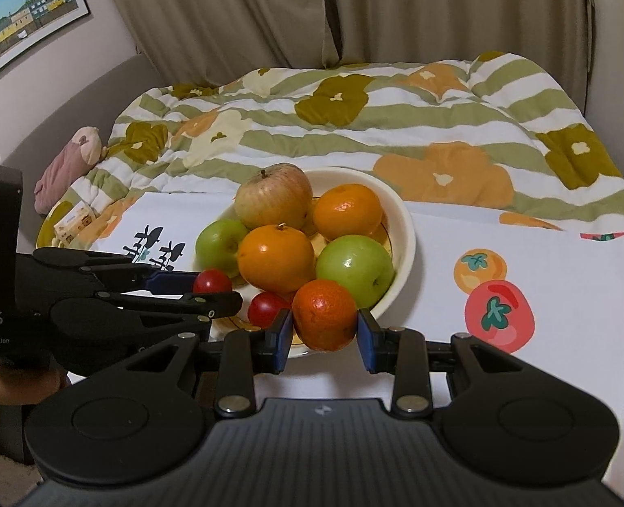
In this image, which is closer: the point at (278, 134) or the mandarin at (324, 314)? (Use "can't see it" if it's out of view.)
the mandarin at (324, 314)
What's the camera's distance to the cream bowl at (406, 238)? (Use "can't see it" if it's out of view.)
23 centimeters
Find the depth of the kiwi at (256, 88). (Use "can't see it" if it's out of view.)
can't see it
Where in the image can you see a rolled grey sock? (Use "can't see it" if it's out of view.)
can't see it
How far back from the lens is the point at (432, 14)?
81 centimeters
